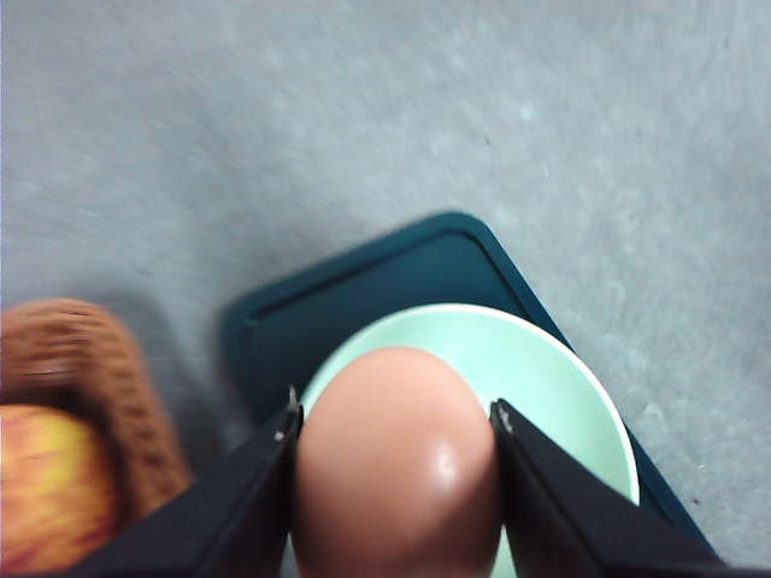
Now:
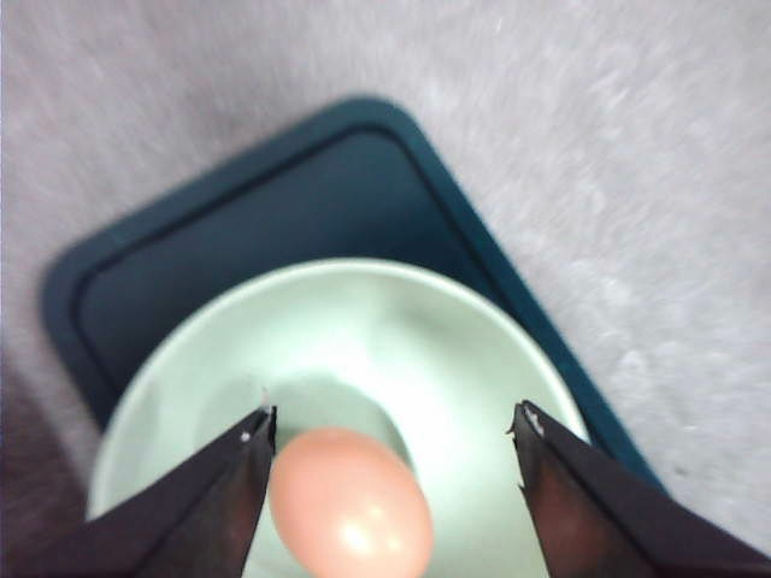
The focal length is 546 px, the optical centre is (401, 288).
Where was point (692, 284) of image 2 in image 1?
[695, 358]
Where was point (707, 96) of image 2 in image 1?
[697, 229]
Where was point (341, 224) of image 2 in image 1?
[435, 294]
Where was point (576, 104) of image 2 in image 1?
[602, 227]
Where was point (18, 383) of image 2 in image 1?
[197, 388]
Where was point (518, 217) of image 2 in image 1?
[563, 300]
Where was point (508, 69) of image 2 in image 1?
[553, 201]
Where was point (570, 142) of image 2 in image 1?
[599, 252]
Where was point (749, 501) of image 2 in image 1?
[752, 529]
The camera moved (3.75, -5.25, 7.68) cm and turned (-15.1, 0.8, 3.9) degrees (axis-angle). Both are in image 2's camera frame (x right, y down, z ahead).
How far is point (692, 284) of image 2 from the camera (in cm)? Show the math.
In image 1: (695, 358)
Lens distortion: small
Corrected for the turn = (695, 358) rotated by (15.1, -0.8, -3.9) degrees = (686, 193)
Shift in y = 193 - 284 = -91 px
Pixels from centre = 193 - 288 = -95 px
Depth = (focal length * move down - pixels from centre * move ahead) / shift = (546 * (-5.25) - (-95) * 7.68) / (-91) = (-2866.5 - (-729.6)) / (-91) = -2136.9 / (-91) = 23.5 cm
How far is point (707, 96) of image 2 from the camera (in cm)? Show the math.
In image 1: (697, 229)
Lens distortion: small
Corrected for the turn = (697, 229) rotated by (15.1, -0.8, -3.9) degrees = (698, 55)
Shift in y = 55 - 96 = -41 px
Pixels from centre = 55 - 288 = -233 px
Depth = (focal length * move down - pixels from centre * move ahead) / shift = (546 * (-5.25) - (-233) * 7.68) / (-41) = (-2866.5 - (-1789.44)) / (-41) = -1077.06 / (-41) = 26.3 cm
